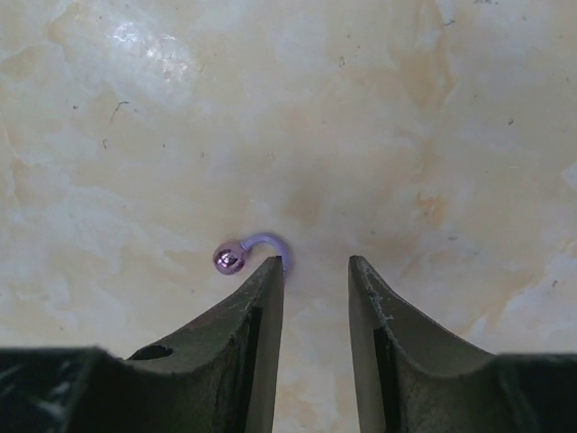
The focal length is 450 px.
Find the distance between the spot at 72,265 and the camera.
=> Approx. 0.199 m
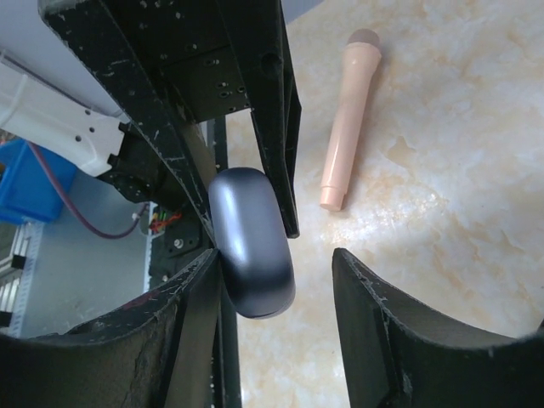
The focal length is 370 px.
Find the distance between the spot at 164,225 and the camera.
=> Approx. 0.578 m
